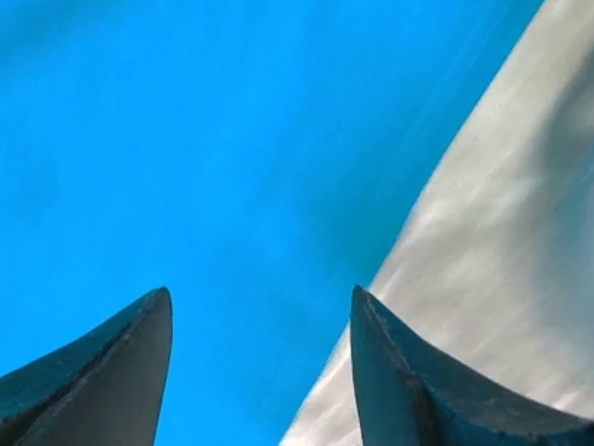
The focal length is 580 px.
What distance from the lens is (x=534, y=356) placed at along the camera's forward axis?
12.10 inches

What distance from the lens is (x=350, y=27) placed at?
23.1cm

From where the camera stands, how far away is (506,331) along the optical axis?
0.979 feet

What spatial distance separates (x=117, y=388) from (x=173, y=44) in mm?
159

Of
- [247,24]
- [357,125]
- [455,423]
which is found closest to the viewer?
[455,423]

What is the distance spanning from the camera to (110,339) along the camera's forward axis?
0.342 feet

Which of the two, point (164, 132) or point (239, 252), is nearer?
point (164, 132)

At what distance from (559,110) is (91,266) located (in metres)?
0.219

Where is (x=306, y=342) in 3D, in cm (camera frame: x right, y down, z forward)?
(0.4, 5.9, 28.2)

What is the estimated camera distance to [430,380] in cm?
8.7

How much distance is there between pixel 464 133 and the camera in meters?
0.255

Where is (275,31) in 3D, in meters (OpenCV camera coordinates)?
(-0.009, -0.075, 0.227)

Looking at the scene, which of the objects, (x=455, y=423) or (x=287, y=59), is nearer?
(x=455, y=423)

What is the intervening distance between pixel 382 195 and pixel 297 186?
0.039 metres

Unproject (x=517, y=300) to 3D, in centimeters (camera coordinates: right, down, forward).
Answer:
(11.1, 3.9, 29.2)

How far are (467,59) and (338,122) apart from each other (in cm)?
6.0

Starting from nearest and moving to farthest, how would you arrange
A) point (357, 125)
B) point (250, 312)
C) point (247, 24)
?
point (247, 24) → point (357, 125) → point (250, 312)

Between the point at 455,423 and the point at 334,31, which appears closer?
the point at 455,423

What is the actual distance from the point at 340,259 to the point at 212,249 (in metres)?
0.059

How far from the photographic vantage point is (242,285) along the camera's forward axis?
0.266m

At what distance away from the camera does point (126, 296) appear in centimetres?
25.9

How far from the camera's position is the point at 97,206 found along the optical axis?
24.2 centimetres

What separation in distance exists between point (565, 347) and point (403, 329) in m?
0.236
